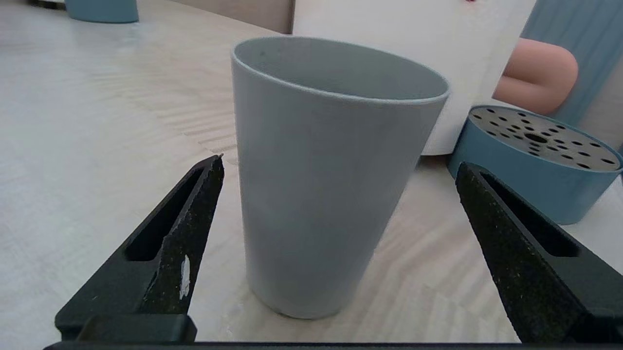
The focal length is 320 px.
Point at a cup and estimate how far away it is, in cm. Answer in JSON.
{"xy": [330, 194], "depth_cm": 10.4}
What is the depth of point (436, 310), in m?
0.17
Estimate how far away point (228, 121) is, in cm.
32.3
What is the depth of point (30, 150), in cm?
23.3
